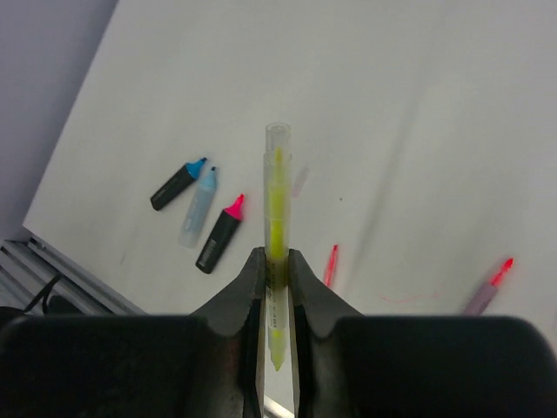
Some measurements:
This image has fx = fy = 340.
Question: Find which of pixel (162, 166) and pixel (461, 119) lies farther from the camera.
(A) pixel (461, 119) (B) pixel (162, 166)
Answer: B

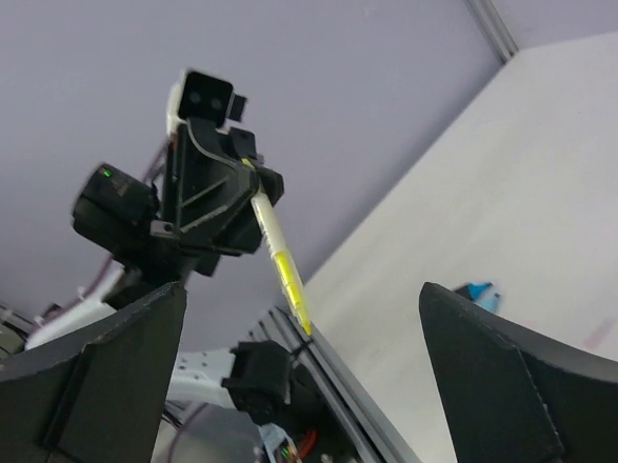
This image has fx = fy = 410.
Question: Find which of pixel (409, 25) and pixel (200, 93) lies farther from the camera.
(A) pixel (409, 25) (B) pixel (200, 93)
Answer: A

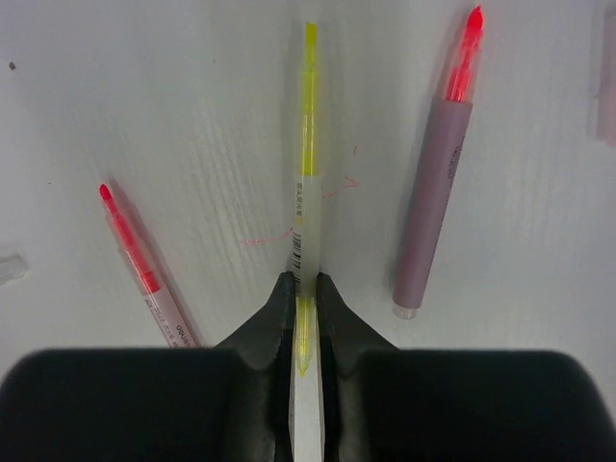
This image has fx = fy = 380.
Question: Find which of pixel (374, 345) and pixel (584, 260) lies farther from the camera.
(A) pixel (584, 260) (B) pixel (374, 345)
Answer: A

